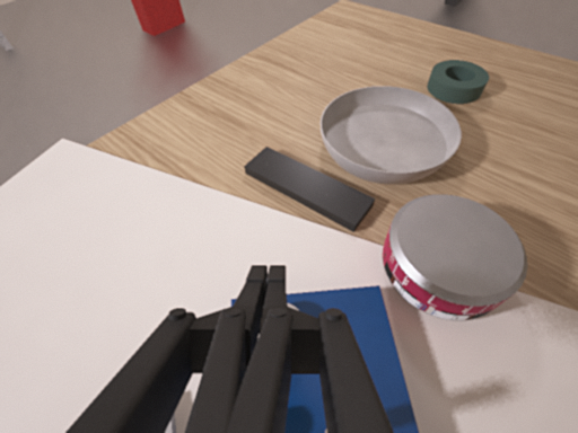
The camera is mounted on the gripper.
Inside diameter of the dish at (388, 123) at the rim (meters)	0.13 meters
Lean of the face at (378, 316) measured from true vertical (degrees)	90 degrees
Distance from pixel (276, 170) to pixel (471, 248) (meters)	0.17 meters
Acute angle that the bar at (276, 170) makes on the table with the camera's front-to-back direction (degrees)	50 degrees
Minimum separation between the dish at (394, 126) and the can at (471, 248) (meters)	0.03 meters
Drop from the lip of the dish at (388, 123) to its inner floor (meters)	0.02 meters
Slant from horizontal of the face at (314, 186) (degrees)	0 degrees
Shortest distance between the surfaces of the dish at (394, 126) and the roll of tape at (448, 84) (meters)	0.04 meters
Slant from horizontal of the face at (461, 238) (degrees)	0 degrees
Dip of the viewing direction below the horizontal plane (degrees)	53 degrees
